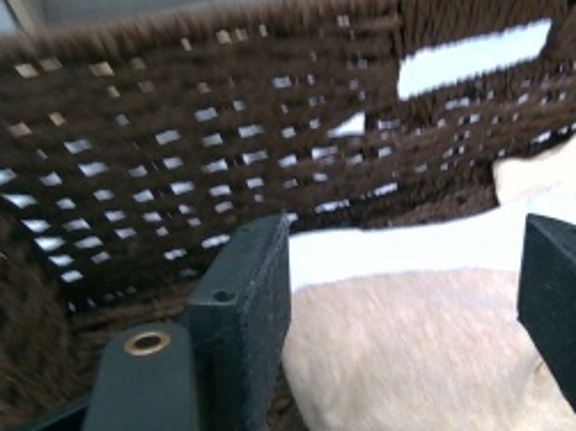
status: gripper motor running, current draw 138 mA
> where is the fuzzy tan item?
in the brown woven basket
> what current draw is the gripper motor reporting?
the gripper motor is reporting 138 mA.
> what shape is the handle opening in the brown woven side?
it's a long, roughly rectangular slot.
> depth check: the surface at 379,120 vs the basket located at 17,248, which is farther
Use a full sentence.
Comparing the surface at 379,120 with the basket located at 17,248, the object at greater depth is the surface at 379,120.
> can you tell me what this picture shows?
a dark gripper is reaching into a brown woven basket that holds a soft, fuzzy tan and white item.
